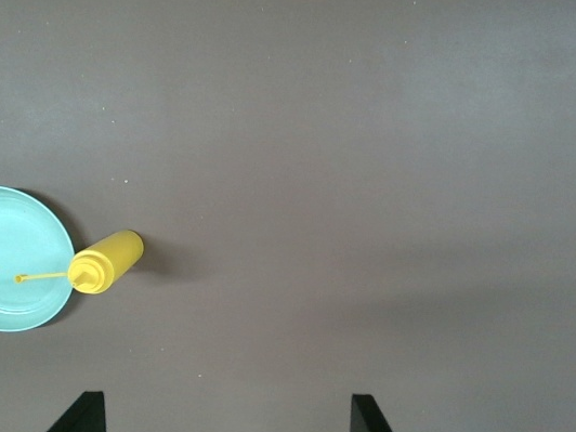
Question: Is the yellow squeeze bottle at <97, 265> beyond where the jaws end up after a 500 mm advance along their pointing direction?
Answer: no

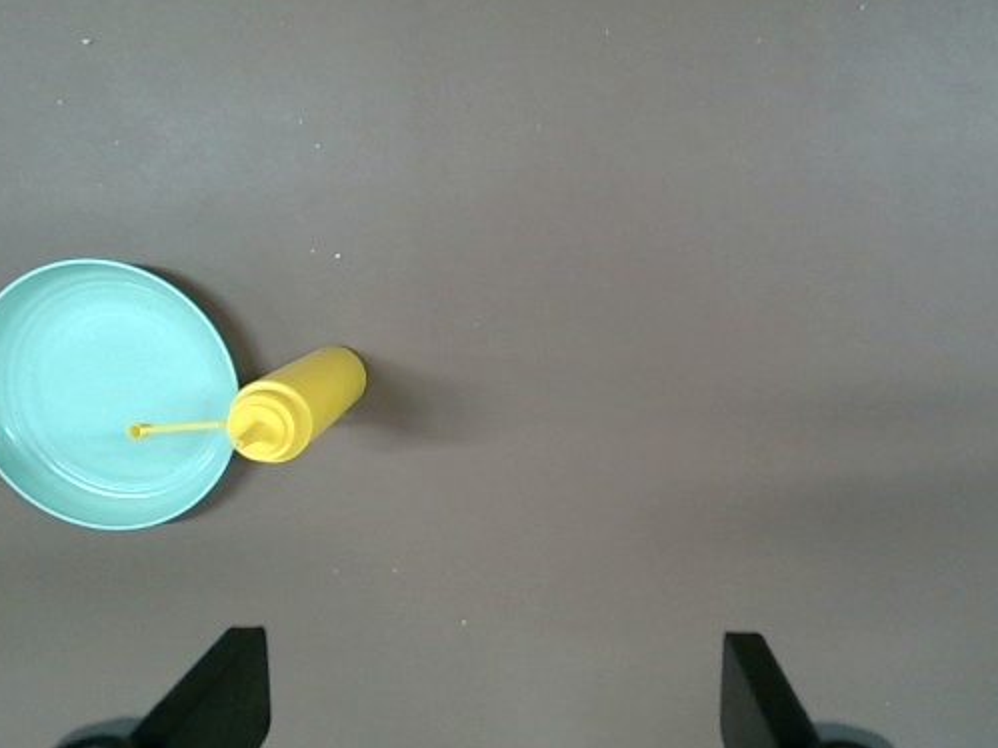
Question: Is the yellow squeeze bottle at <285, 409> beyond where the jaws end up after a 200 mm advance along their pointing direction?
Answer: yes

